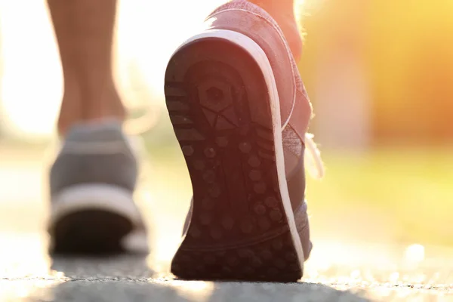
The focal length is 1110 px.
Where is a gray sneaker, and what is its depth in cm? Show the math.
Pixel: (93, 192)
Endpoints: (87, 252), (100, 124)
Size in the image = √((100 − 87)² + (252 − 124)²) = 129 px
Physical size ≈ 13.8 cm
Distance from the camera = focal length × physical size ÷ size in the image = 1110 × 13.8 ÷ 129 = 118.7 cm
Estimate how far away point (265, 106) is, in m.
0.88
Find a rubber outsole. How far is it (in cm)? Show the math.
Pixel: (230, 167)
Endpoints: (208, 38), (248, 280)
Size in the image = √((248 − 208)² + (280 − 38)²) = 245 px
Physical size ≈ 19.7 cm
Distance from the camera = focal length × physical size ÷ size in the image = 1110 × 19.7 ÷ 245 = 89.3 cm
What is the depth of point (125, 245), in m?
1.21
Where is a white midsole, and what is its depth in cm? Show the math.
Pixel: (275, 115)
Endpoints: (236, 32), (302, 265)
Size in the image = √((302 − 236)² + (265 − 32)²) = 242 px
Physical size ≈ 19.2 cm
Distance from the camera = focal length × physical size ÷ size in the image = 1110 × 19.2 ÷ 242 = 88.1 cm
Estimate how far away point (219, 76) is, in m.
0.87
